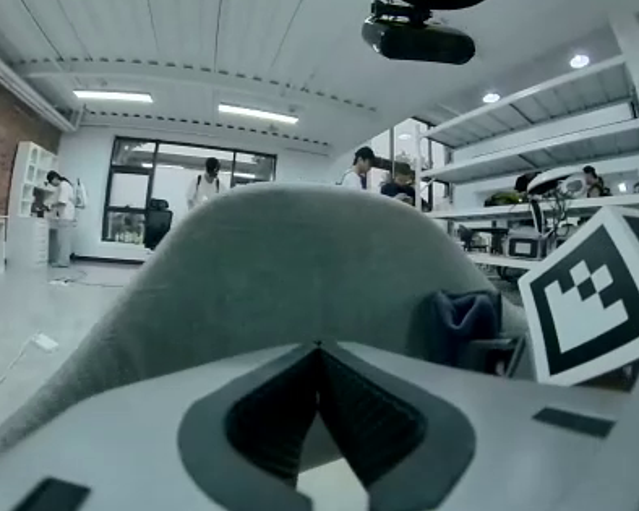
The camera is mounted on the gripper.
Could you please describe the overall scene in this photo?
The photo shows a bright indoor workspace with a pale ceiling, windows and shelving, seen from just behind a gripper. A large rounded grey-green object fills the middle of the view, and several people are in the background. A board with a black-and-white pattern stands at the right.
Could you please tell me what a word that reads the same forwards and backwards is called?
A palindrome
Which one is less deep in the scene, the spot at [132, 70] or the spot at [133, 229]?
The spot at [132, 70].
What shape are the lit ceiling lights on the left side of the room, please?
Long, thin rectangles
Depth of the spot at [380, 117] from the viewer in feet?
12.0 feet.
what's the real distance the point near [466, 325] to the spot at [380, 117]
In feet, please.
14.1 feet.
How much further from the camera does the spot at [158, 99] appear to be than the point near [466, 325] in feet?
9.5 feet.
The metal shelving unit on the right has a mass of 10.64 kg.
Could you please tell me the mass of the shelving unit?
The shelving unit has a mass of 10.64 kg.
